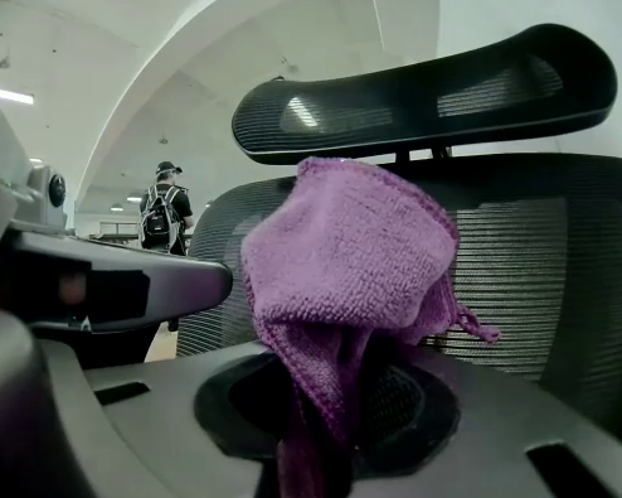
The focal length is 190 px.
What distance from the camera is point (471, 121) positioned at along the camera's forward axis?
0.11 metres

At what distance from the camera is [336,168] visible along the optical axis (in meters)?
0.08

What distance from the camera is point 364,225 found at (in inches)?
2.54

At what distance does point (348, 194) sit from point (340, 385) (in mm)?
78

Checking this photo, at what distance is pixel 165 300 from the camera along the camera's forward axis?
0.257 ft

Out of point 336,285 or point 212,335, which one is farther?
point 212,335

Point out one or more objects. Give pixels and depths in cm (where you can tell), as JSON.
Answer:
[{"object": "backrest", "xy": [563, 256]}, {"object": "cloth", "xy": [343, 266], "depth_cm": 6.2}]

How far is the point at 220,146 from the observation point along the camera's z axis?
147.99 inches

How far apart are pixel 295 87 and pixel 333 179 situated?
0.20m

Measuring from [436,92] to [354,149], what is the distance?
9.9 centimetres

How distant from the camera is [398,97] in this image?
13.9 centimetres

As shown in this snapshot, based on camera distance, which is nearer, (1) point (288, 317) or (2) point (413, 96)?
(1) point (288, 317)

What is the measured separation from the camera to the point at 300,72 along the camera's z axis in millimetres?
2101

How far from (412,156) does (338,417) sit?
0.19 m

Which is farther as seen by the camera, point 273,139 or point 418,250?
point 273,139

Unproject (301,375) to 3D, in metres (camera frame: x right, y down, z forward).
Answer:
(-0.005, 0.050, 0.068)

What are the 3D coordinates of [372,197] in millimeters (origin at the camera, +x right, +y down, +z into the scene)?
(22, -19, 67)

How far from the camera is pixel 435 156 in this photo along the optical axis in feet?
0.45
